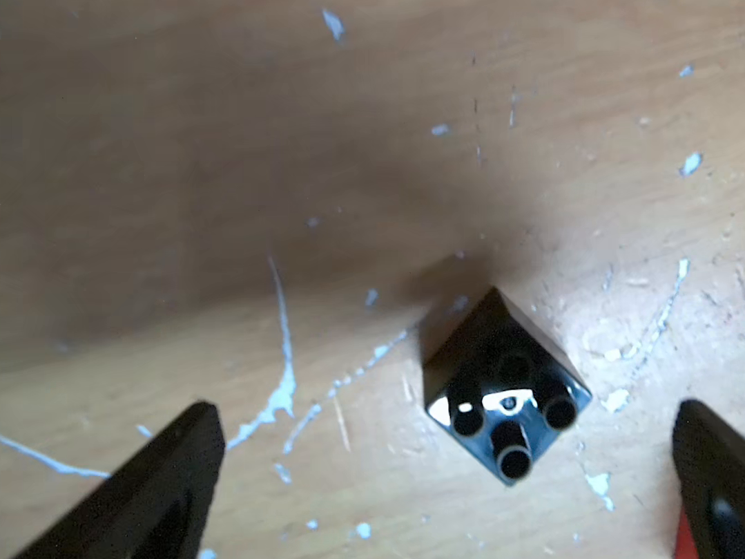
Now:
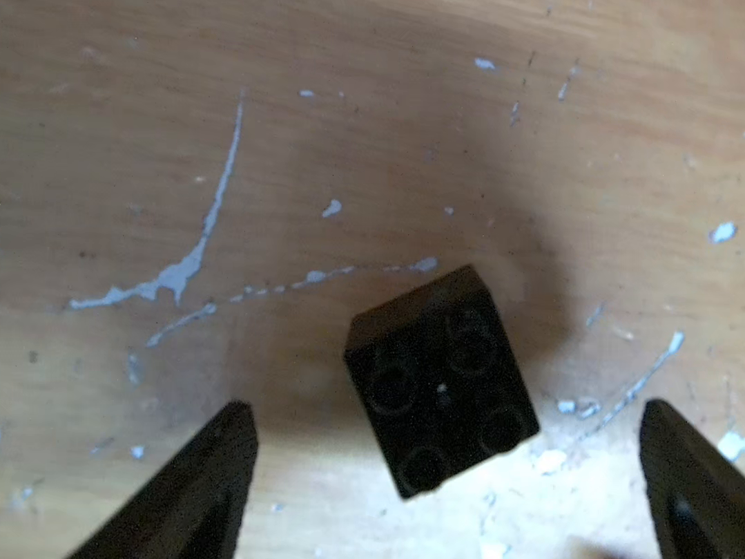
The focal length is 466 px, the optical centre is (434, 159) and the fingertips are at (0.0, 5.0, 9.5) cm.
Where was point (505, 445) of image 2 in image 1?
[568, 422]
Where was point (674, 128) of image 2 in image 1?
[617, 100]
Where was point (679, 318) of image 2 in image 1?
[679, 248]
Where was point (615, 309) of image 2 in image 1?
[623, 265]
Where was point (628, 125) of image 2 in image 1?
[577, 118]
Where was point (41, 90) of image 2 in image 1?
[125, 316]
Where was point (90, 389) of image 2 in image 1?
[260, 498]
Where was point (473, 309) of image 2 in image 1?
[504, 337]
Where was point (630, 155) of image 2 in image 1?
[588, 141]
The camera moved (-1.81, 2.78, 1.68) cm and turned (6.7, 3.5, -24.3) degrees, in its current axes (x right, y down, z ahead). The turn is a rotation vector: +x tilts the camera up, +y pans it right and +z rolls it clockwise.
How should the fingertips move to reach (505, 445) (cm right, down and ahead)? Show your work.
Same point in image 1: (568, 422)
Lens distortion: small, but non-square pixels can throw off triangulation
Depth by eye ≈ 9.0 cm
Right of the camera ≈ 1.3 cm
Down from the camera ≈ 5.2 cm
Offset = (right, down, depth) − fingertips = (1.3, 5.2, 9.0) − (0.0, 5.0, 9.5) = (1.3, 0.2, -0.5) cm
Between the fingers? yes
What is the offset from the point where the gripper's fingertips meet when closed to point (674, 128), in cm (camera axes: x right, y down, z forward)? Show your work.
Same point in image 1: (617, 100)
Lens distortion: small
With the camera's turn undone = (617, 100) rotated by (-6.7, -3.5, 24.3) degrees = (582, 227)
Disparity in y = 227 − 128 = 99 px
Pixels from centre = 227 − 159 = 68 px
Depth = (focal length × move down − pixels from centre × move ahead) ÷ disparity = (466 × 2.78 − 68 × 1.68) ÷ 99 = (1295.48 − 114.24) ÷ 99 = 1181.24 ÷ 99 = 11.9 cm
Right of the camera = (x − centre x) × depth ÷ focal length = (674 − 434) × 11.9 ÷ 466 = 6.1 cm
Down from the camera = (y − centre y) × depth ÷ focal length = (128 − 159) × 11.9 ÷ 466 = -0.8 cm
Offset = (right, down, depth) − fingertips = (6.1, -0.8, 11.9) − (0.0, 5.0, 9.5) = (6.1, -5.8, 2.4) cm
Between the fingers? no
